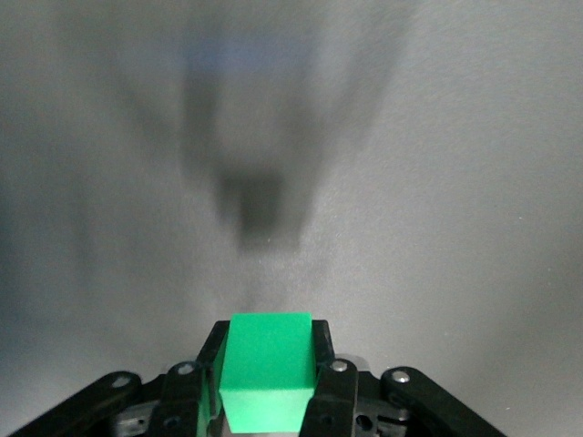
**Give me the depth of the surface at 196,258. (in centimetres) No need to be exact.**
I'd estimate 20 cm.

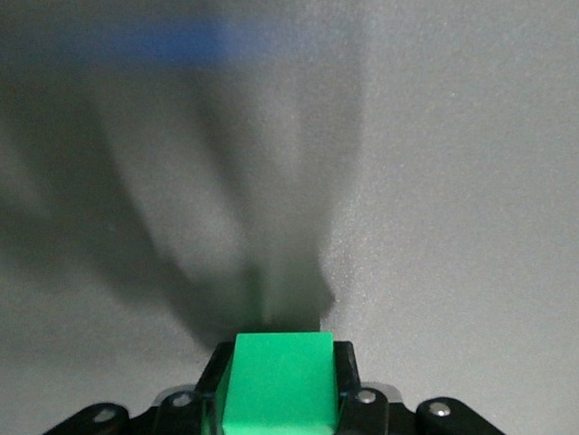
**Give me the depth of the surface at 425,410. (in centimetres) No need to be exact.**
I'd estimate 11 cm.

